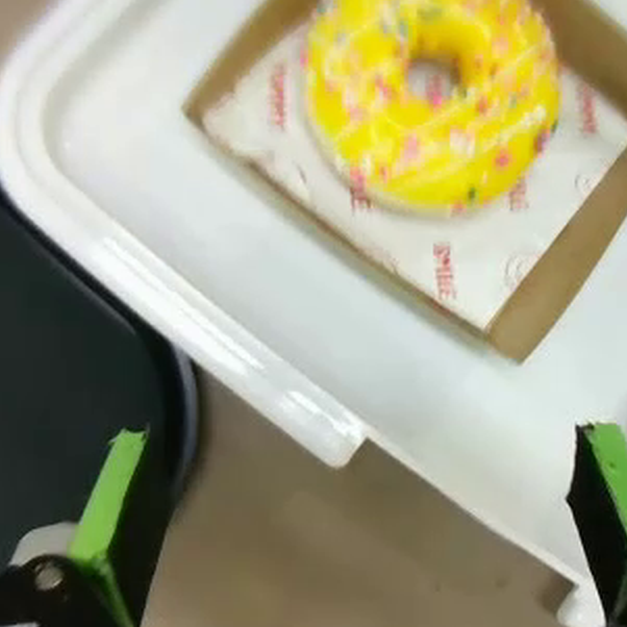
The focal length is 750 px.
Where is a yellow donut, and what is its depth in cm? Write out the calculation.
Position in the image: (419, 155)
Edge pixels: (307, 84), (559, 84)
Size in the image = 559 − 307 = 252 px
Physical size ≈ 8.9 cm
Distance from the camera = focal length × physical size ÷ size in the image = 750 × 8.9 ÷ 252 = 26.5 cm
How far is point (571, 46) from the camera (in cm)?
28.6
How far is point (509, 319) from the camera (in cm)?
26.7
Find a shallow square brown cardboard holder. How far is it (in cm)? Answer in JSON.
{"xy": [594, 46], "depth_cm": 28.2}
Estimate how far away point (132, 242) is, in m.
0.239
